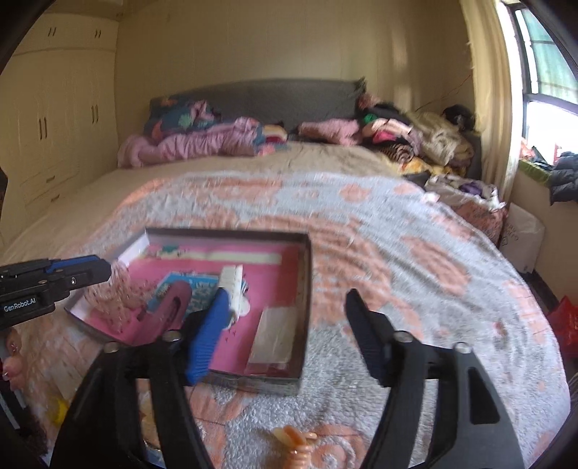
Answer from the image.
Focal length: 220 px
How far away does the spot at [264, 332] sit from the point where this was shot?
around 7.9 inches
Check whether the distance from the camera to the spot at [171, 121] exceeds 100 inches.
nope
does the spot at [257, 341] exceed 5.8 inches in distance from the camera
yep
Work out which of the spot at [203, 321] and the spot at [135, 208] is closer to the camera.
the spot at [203, 321]
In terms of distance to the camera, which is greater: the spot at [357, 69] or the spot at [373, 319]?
the spot at [357, 69]
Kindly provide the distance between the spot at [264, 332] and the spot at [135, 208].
around 22.4 inches
